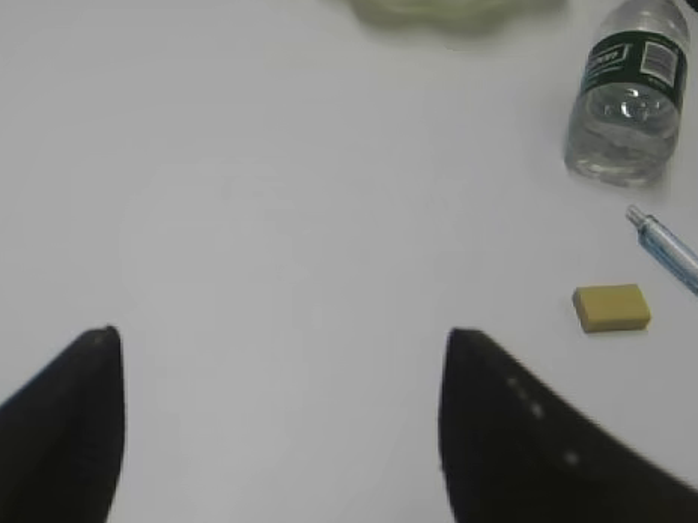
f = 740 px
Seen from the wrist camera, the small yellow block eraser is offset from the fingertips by 173 mm to the right.
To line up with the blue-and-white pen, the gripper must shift right.
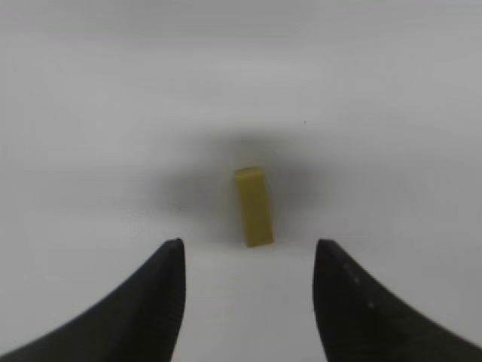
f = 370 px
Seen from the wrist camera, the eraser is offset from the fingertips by 3 mm to the right.
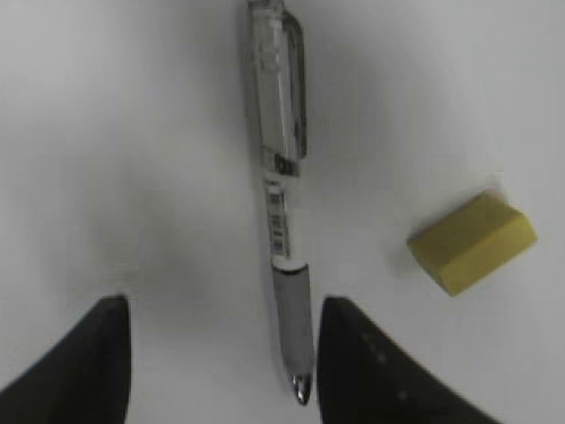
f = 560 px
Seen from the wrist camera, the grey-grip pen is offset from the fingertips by 19 mm to the right.
